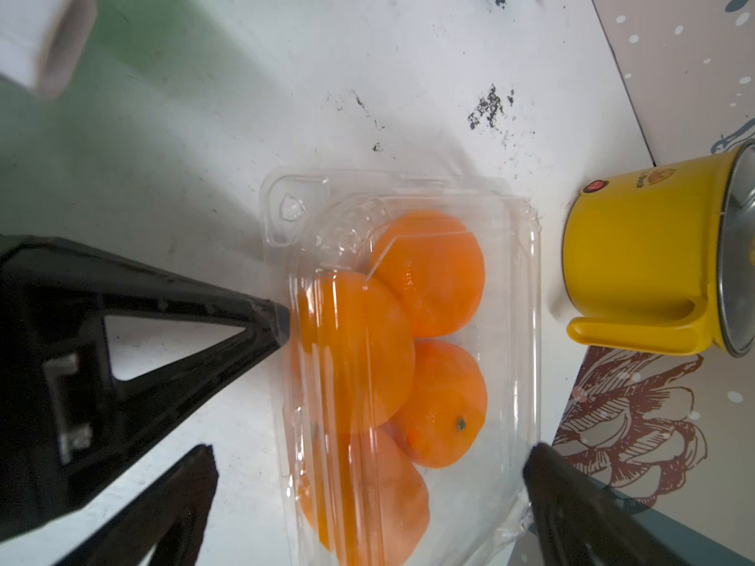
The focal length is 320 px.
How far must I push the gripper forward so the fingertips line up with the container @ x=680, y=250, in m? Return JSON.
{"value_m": 0.172}
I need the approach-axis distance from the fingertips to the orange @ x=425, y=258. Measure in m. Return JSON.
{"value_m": 0.097}
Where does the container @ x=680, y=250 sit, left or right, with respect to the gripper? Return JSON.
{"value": "right"}
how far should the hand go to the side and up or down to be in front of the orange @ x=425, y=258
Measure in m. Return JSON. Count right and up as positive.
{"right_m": 0.028, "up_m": 0.021}
